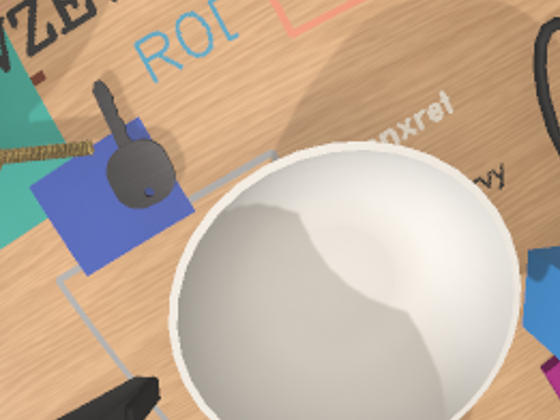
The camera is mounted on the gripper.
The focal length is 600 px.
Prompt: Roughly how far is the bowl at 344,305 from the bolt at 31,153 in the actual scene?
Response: The distance is about 0.139 m.

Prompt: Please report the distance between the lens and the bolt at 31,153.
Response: Approximately 0.212 m.

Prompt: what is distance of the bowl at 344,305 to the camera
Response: About 0.244 m.

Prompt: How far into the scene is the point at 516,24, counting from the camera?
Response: Around 0.225 m.

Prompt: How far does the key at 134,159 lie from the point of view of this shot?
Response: The depth is 0.221 m.

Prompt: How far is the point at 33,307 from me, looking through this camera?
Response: 0.236 m from the camera.

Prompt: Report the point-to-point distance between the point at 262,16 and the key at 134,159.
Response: About 0.072 m.

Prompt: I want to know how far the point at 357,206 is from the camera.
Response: The camera is 0.233 m from the point at 357,206.

